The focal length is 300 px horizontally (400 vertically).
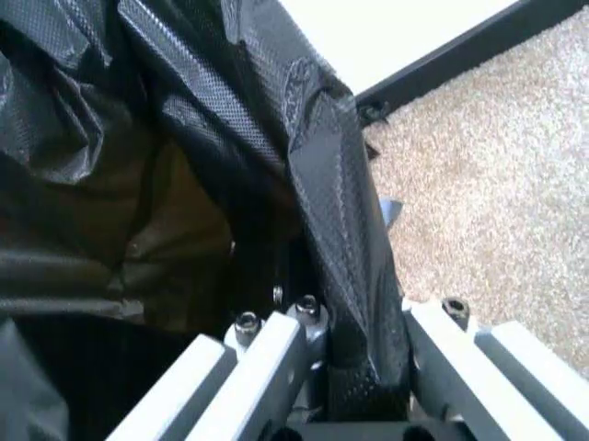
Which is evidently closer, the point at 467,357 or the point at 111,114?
the point at 467,357

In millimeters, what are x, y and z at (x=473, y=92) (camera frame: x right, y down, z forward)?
(258, -140, 418)

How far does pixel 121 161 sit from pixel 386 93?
39.8 cm

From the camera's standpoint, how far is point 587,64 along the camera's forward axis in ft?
1.182

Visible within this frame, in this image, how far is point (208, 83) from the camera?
0.116m

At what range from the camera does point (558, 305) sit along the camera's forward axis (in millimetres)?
295

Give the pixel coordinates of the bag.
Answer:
[340, 183]

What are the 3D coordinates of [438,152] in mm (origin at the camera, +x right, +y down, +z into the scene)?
(205, -74, 413)

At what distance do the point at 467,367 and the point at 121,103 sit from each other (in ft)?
0.517

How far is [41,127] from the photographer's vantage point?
0.435 ft

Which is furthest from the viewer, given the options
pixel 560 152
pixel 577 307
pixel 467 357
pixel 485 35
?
pixel 485 35

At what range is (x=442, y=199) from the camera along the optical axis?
0.390 m

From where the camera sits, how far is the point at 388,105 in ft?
1.505

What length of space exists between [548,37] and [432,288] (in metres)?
0.304

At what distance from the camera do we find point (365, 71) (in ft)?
1.388

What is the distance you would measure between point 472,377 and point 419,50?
0.426 m

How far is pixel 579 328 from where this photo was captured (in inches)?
11.03

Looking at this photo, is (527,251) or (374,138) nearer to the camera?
(527,251)
